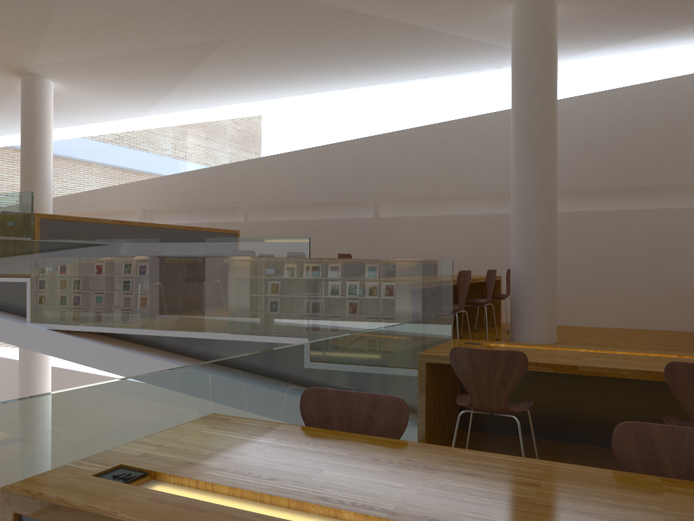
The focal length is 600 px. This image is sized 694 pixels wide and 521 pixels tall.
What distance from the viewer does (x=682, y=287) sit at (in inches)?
265

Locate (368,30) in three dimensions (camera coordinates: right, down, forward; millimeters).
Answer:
(240, -2577, 6751)

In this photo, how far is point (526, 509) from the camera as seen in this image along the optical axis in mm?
1253

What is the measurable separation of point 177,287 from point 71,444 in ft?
11.2

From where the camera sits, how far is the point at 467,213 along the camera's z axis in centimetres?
804

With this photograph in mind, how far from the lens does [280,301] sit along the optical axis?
462 cm

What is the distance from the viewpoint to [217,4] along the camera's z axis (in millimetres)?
6276

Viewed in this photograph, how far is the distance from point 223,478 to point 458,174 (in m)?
6.87

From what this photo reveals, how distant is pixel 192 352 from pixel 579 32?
520 centimetres

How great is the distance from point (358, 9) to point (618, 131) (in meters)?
3.34

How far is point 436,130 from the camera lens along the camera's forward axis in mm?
8003

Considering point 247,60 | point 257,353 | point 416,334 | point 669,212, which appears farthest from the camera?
point 247,60

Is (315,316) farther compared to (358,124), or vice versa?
(358,124)

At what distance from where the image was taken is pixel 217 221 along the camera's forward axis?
32.3 feet

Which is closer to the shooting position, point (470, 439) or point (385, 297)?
point (470, 439)

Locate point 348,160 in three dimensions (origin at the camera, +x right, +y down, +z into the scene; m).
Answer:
(0.02, -1.42, 8.56)

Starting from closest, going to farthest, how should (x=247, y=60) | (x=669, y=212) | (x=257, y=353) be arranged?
(x=257, y=353), (x=669, y=212), (x=247, y=60)

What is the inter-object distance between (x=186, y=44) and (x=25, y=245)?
321 centimetres

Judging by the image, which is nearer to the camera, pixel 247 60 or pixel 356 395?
pixel 356 395

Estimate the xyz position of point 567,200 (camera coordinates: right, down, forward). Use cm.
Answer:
(274, -75, 748)

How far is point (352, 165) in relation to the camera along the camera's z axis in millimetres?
8534

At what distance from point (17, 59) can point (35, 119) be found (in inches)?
34.1

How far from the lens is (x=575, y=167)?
723cm
